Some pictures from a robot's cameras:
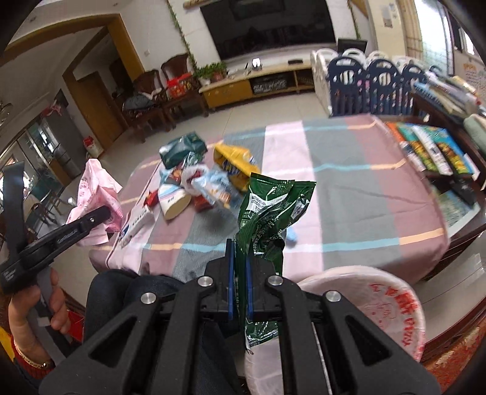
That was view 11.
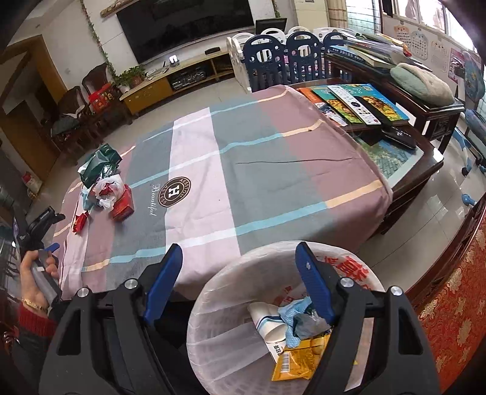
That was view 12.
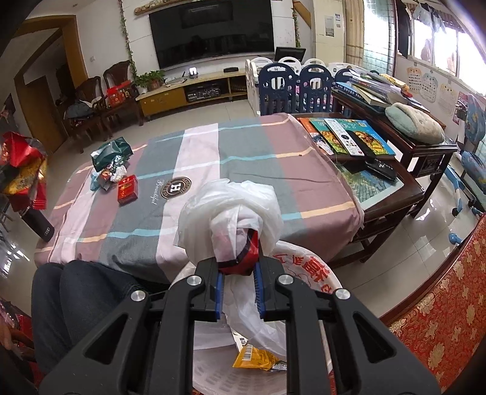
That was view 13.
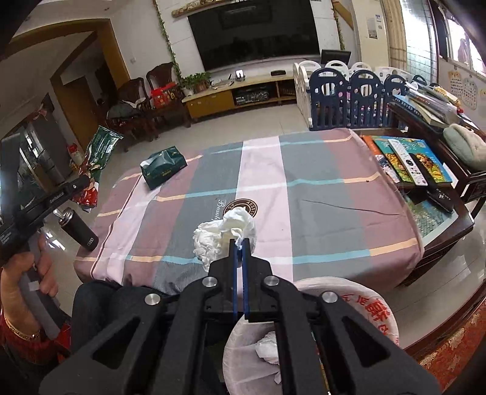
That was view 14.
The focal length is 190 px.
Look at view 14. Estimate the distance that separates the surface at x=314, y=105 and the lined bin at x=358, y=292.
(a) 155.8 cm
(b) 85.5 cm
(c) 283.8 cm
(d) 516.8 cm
(a)
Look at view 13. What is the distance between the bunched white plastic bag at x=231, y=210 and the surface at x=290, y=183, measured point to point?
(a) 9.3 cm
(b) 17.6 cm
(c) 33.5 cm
(c)
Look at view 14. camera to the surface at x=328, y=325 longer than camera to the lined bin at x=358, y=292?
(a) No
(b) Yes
(a)
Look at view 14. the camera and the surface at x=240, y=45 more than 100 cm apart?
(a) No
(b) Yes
(b)
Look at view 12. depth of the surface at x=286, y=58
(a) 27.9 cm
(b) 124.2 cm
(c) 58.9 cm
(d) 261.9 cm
(b)
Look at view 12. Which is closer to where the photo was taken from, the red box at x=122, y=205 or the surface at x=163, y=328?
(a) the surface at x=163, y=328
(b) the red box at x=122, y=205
(a)
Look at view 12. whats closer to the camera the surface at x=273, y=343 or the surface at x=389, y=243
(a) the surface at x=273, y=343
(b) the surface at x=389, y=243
(a)
